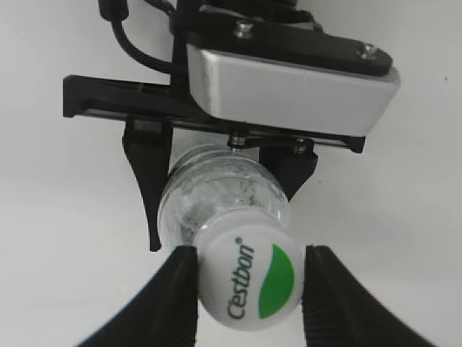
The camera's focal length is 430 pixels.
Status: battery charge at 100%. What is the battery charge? The battery charge is 100%.
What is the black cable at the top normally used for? Carrying power or signals
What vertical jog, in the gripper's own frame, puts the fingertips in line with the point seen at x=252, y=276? 1.1 cm up.
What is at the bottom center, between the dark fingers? It is a white rounded object with a green patch and the word "Cestbon" on it.
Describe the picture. A black and silver mechanical device sits over a pale surface, with a clear, rounded object and a white "Cestbon" end with a green mark below it, between two dark gripper fingers.
